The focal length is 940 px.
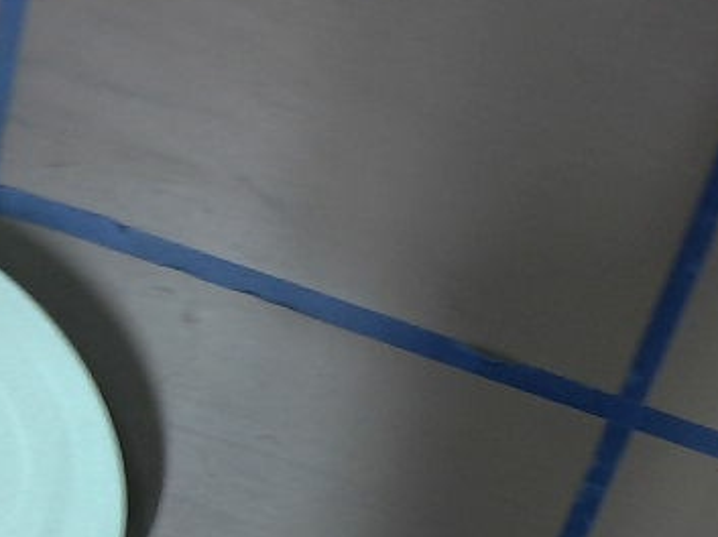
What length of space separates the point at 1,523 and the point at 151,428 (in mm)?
71

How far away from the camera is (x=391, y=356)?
13.36 inches

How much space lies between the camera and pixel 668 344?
330mm

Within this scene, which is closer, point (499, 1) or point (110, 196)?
point (499, 1)

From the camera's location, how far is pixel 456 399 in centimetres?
34.0

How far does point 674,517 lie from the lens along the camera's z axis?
0.34m

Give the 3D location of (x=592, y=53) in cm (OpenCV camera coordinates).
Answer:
(7.8, -7.1, 31.4)

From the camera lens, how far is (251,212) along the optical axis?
1.095 ft

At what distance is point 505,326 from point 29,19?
0.19m

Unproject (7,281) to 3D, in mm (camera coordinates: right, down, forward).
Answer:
(-116, 5, 317)

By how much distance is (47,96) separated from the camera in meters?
0.33

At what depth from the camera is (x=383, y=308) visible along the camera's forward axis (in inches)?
13.24

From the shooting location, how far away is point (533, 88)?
0.32 meters

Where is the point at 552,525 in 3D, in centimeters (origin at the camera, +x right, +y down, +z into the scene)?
(7.3, 9.7, 34.7)

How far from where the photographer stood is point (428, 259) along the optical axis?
33.1cm

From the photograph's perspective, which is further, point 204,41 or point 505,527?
point 505,527

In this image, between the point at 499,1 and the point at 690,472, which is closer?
the point at 499,1

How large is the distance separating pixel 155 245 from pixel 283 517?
0.11 meters

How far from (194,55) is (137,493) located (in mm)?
163

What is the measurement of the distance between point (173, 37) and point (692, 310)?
20.2cm
